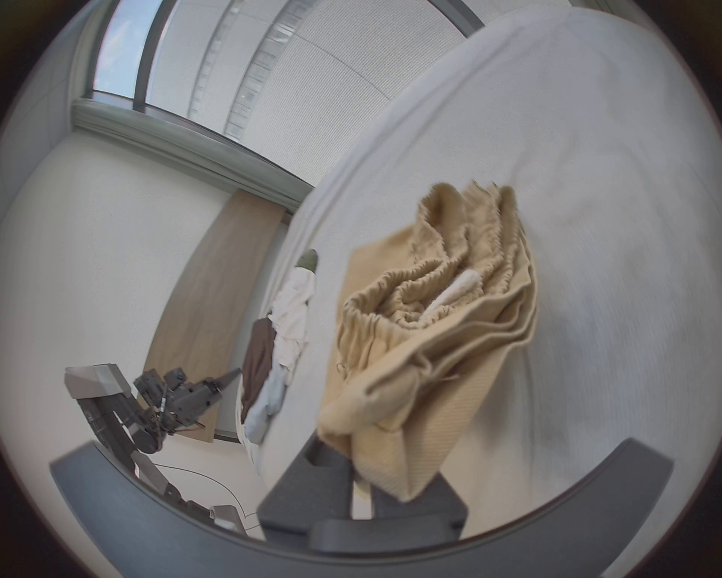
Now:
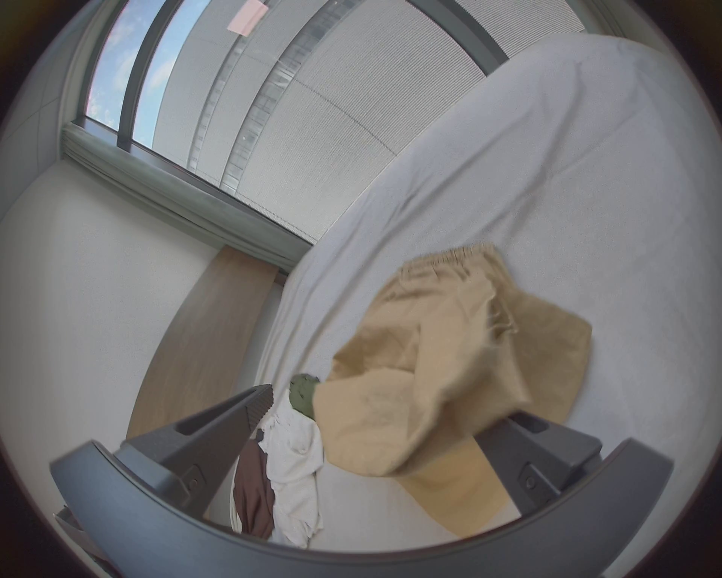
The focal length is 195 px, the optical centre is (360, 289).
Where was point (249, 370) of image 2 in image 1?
[261, 288]
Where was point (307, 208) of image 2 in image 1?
[310, 154]
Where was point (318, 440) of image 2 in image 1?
[312, 280]
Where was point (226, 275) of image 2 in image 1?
[240, 213]
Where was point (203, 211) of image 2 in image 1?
[220, 159]
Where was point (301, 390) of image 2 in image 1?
[303, 255]
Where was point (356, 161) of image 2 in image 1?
[352, 113]
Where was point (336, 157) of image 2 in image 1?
[335, 110]
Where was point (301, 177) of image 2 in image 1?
[305, 127]
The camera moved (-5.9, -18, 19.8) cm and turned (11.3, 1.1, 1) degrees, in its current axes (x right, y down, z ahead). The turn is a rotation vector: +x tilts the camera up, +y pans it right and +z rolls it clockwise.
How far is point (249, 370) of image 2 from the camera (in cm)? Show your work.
In image 1: (261, 288)
Lens distortion: too large to triangulate
Estimated depth ≈ 82.9 cm
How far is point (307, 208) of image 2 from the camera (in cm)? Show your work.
In image 1: (310, 154)
Lens distortion: too large to triangulate
Estimated depth ≈ 102.3 cm
